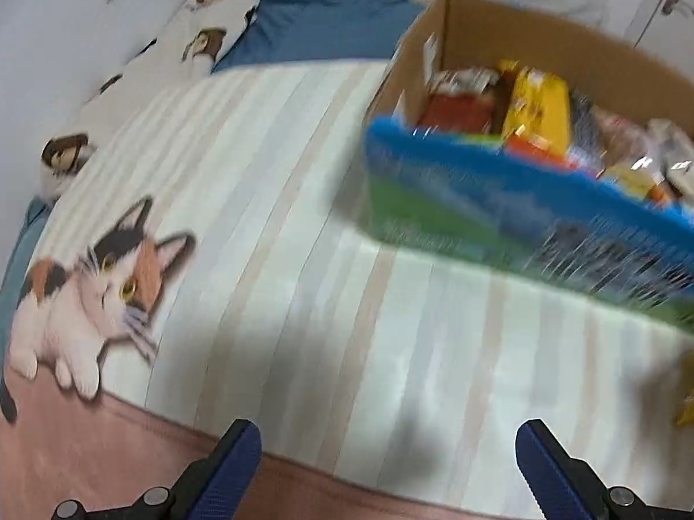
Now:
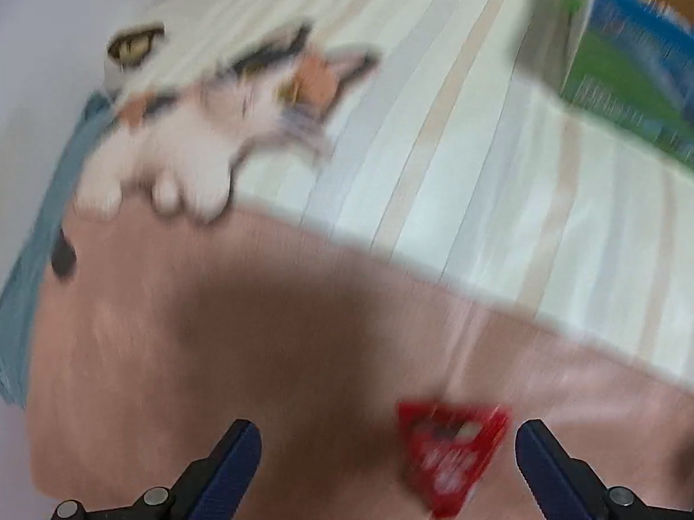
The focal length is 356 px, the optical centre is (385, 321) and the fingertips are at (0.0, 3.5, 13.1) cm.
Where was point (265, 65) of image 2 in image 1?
[116, 258]
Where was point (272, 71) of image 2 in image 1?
[120, 264]
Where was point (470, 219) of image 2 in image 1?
[270, 393]
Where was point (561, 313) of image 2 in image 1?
[356, 471]
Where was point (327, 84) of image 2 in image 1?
[155, 280]
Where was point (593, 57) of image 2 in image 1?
[385, 198]
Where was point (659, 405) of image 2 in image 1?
out of view
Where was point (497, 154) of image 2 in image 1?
[293, 322]
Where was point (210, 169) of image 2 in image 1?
[86, 357]
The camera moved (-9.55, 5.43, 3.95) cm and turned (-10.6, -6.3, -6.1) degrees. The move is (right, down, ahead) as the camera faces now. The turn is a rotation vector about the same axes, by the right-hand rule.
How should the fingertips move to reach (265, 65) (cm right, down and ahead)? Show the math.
In image 1: (116, 258)
Lens distortion: too large to triangulate
Estimated depth ≈ 17.3 cm
Right of the camera ≈ -7.6 cm
Down from the camera ≈ -16.3 cm
From the fingertips = (right, down, depth) − fingertips = (-7.6, -16.3, 17.3) − (0.0, 3.5, 13.1) = (-7.6, -19.8, 4.2) cm
Between the fingers? no
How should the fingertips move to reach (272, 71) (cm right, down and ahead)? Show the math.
In image 1: (120, 264)
Lens distortion: too large to triangulate
Estimated depth ≈ 17.1 cm
Right of the camera ≈ -6.9 cm
Down from the camera ≈ -15.5 cm
From the fingertips = (right, down, depth) − fingertips = (-6.9, -15.5, 17.1) − (0.0, 3.5, 13.1) = (-6.9, -19.0, 4.0) cm
Between the fingers? no
